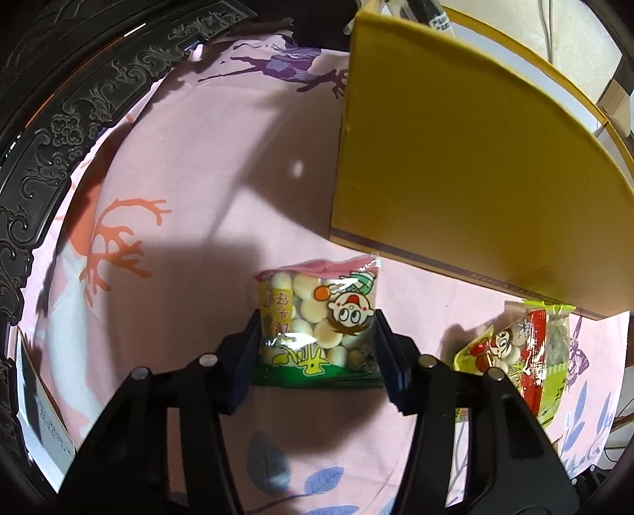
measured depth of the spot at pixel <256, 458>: 95 mm
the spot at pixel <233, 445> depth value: 97 mm
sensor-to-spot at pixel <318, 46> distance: 266 mm
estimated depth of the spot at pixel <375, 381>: 104 mm
